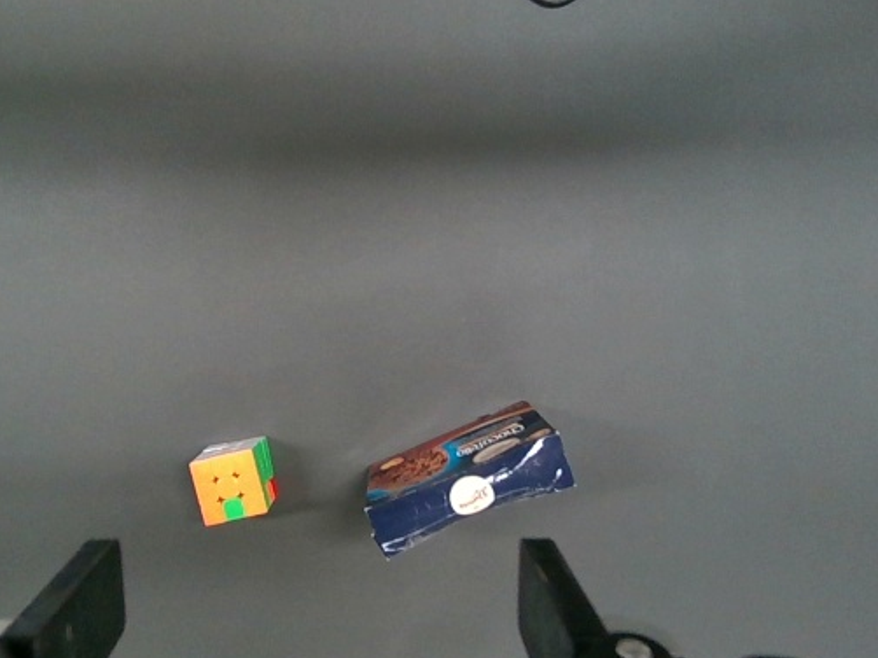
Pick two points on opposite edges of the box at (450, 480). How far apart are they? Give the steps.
Physical size ≈ 15.5 cm
Edges: (368, 513), (560, 438)
Size in pixels = √((560 − 368)² + (513 − 438)²) = 206 px
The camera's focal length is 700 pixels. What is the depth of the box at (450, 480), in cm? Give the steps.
Distance = focal length × physical size / size in pixels = 700 × 15.5 / 206 = 52.7 cm
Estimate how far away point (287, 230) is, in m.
0.627
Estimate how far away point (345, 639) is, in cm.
64.4
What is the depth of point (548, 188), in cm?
62.0
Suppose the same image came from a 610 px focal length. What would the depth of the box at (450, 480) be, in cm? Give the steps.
Distance = focal length × physical size / size in pixels = 610 × 15.5 / 206 = 45.9 cm
